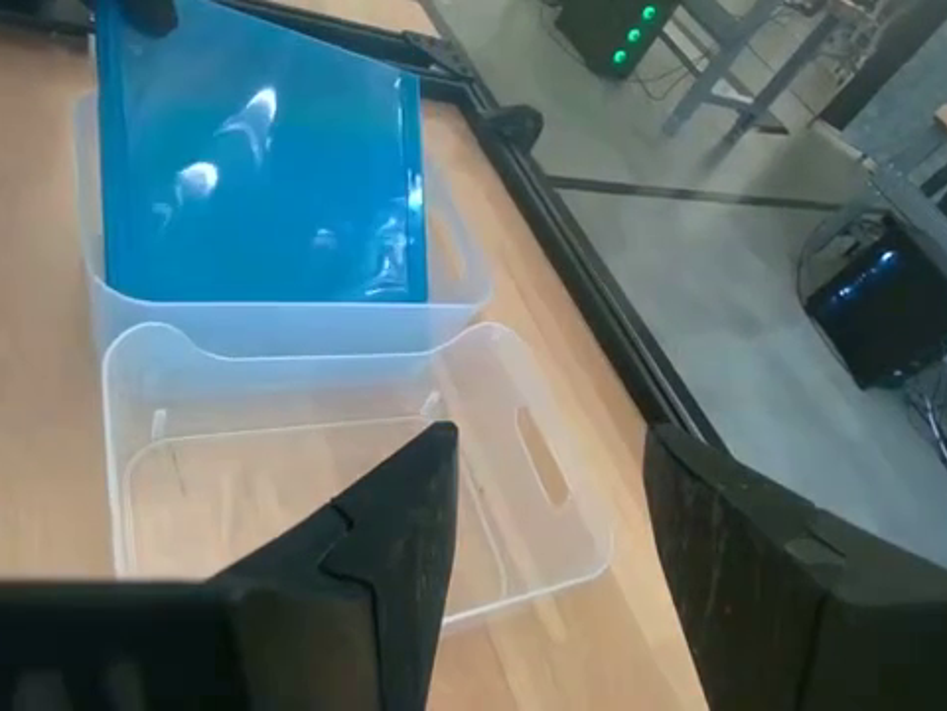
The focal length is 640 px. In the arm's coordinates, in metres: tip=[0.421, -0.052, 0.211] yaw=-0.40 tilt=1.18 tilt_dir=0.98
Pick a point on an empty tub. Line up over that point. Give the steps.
Empty tub: at (519, 465)
Going straight down, the gripper lands: below the picture
Offset right in the picture ≈ 0.106 m
Offset up in the picture ≈ 0.170 m
Picture right, in the arm's axes = (cos(yaw), sin(yaw)) = (cos(-0.40), sin(-0.40)) = (0.921, -0.389)
Picture up, in the arm's axes = (-sin(yaw), cos(yaw)) = (0.389, 0.921)
Move = offset right × picture right + offset up × picture up = 0.106 × (0.921, -0.389) + 0.170 × (0.389, 0.921) = (0.164, 0.115) m
New position = tip + move = (0.421, -0.052) + (0.164, 0.115) = (0.585, 0.063) m
Distance to move = √(0.164² + 0.115²) = 0.200 m
Lined up before moving (within 0.02 m)? 0.200 ≥ 0.02, so no
